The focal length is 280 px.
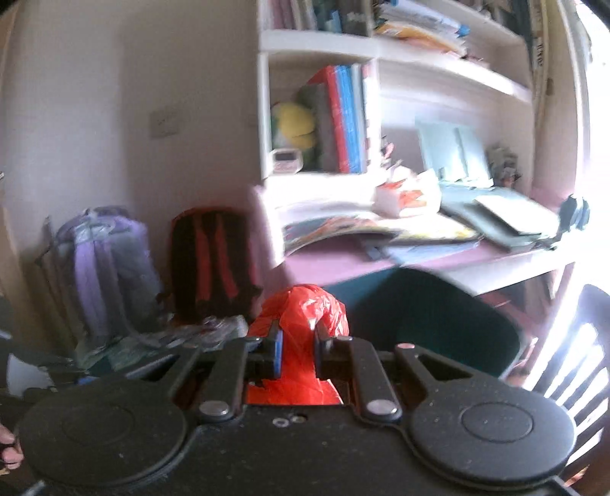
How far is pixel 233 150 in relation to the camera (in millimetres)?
790

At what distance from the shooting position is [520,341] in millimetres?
237

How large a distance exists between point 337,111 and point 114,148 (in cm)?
68.4

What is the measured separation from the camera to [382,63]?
2.444 ft

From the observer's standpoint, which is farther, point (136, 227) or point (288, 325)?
point (136, 227)

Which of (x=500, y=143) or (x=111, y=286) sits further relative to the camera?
(x=500, y=143)

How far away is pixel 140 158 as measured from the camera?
731 millimetres

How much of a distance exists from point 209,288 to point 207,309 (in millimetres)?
68

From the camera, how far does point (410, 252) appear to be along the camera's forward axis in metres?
0.430

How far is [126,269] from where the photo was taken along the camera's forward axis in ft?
2.205

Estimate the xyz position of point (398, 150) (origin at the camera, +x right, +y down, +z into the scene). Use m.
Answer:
(0.317, -0.371, 0.865)

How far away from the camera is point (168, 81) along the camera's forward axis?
2.178 feet

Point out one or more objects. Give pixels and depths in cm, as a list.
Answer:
- crumpled red plastic bag [303,309]: 12.5 cm

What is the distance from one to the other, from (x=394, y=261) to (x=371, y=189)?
35.4cm

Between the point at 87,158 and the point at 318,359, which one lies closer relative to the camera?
the point at 318,359

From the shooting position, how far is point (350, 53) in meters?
0.561

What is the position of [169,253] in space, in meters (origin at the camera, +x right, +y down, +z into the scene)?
(-0.412, -0.025, 0.799)

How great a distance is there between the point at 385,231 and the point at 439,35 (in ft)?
2.113
